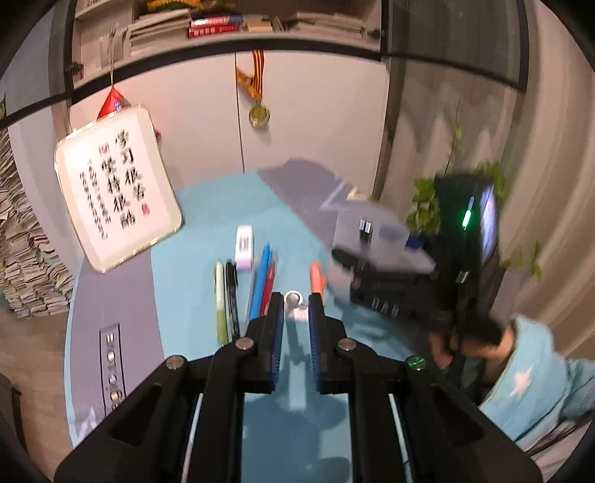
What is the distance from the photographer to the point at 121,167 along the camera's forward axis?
27.1 centimetres

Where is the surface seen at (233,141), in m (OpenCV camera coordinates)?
(-0.191, -0.298, 0.606)

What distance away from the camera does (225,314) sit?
240 millimetres

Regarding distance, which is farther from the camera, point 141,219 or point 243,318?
point 141,219

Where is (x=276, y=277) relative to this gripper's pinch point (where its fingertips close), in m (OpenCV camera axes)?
(-0.028, 0.010, 0.159)

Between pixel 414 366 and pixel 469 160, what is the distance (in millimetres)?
740

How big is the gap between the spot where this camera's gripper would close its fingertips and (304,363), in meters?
0.114

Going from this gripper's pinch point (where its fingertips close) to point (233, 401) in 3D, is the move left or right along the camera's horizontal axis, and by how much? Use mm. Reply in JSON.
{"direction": "left", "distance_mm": 18}

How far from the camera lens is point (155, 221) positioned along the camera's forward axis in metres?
0.324

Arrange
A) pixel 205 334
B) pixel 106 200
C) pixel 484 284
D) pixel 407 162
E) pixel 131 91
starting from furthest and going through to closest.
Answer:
1. pixel 407 162
2. pixel 131 91
3. pixel 106 200
4. pixel 205 334
5. pixel 484 284

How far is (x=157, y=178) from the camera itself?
315 millimetres

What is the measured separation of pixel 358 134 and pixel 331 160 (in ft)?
0.466

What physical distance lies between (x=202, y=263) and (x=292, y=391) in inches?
8.28

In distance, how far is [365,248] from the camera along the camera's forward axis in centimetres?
20.1

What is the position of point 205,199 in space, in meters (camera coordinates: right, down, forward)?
(-0.189, -0.087, 0.428)

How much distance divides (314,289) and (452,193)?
0.645ft

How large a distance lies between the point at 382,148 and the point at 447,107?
336 millimetres

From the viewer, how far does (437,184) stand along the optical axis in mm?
112

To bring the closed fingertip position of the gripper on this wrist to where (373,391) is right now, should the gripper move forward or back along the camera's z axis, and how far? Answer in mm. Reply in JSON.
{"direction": "back", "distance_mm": 76}

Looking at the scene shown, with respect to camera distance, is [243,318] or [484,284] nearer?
[484,284]

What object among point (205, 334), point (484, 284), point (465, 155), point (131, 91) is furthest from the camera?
point (465, 155)

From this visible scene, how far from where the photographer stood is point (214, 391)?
5.2cm

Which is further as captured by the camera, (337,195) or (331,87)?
(331,87)

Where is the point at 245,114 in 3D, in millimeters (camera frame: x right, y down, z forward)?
(-152, -367, 566)

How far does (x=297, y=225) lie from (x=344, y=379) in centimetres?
31.1

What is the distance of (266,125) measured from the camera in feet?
2.010

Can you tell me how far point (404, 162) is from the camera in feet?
2.740
